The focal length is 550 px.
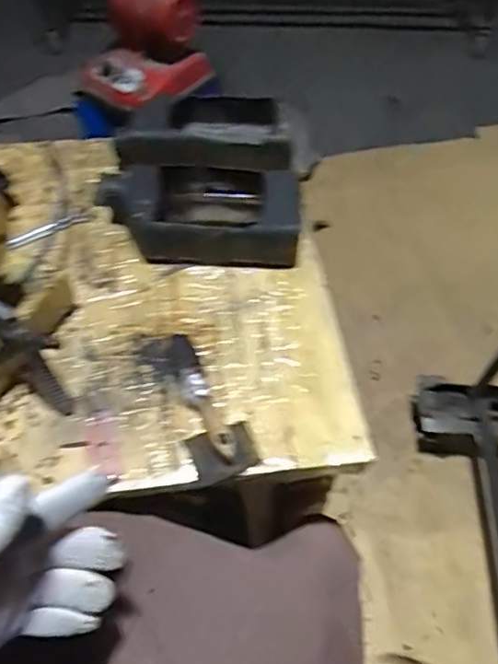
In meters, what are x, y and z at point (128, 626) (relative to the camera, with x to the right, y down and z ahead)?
(-0.088, 0.216, 0.407)

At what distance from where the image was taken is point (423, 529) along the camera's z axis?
3.146 ft

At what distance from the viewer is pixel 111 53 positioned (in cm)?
99.0

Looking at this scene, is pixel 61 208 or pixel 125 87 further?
pixel 125 87

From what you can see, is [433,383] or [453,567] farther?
[433,383]

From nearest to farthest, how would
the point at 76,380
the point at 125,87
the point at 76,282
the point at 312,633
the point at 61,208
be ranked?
the point at 312,633, the point at 76,380, the point at 76,282, the point at 61,208, the point at 125,87

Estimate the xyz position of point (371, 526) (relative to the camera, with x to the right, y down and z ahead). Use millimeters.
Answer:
(214, 339, 962)

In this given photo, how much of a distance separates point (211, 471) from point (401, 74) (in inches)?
71.68

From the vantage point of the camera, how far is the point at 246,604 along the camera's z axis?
0.462 metres

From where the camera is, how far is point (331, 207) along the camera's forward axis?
137.8 cm

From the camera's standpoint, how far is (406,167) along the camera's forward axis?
55.35 inches

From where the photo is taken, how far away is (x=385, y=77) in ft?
6.142

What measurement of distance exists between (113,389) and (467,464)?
751 millimetres

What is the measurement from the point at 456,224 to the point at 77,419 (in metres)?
1.098

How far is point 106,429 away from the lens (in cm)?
50.5

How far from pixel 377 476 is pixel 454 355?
1.039ft

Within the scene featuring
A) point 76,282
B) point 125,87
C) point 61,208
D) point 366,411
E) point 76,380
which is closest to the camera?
point 76,380

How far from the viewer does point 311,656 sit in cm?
43.7

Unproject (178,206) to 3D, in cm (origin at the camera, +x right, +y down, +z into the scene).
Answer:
(-8.7, -15.4, 67.0)

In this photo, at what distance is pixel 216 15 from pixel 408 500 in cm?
156.4

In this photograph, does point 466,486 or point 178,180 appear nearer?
point 178,180

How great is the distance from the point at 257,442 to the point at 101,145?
0.471 metres

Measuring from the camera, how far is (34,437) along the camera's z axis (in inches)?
19.58
